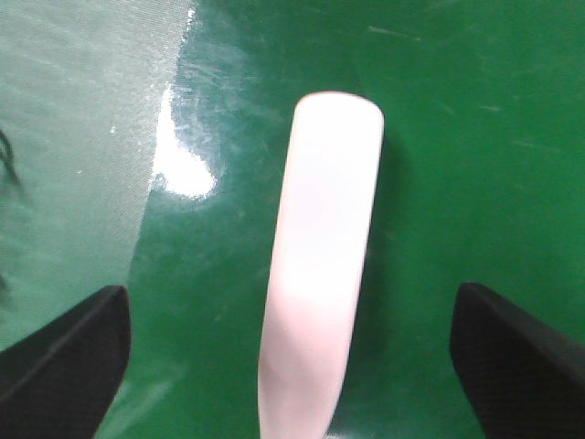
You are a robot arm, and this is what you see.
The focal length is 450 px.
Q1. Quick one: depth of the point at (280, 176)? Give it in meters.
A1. around 0.244 m

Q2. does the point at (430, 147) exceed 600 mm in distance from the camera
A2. no

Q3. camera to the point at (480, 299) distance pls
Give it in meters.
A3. around 0.104 m

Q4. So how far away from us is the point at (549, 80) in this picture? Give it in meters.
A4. around 0.238 m

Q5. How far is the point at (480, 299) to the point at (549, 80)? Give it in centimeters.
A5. around 18.3 cm

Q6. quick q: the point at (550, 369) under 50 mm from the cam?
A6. no

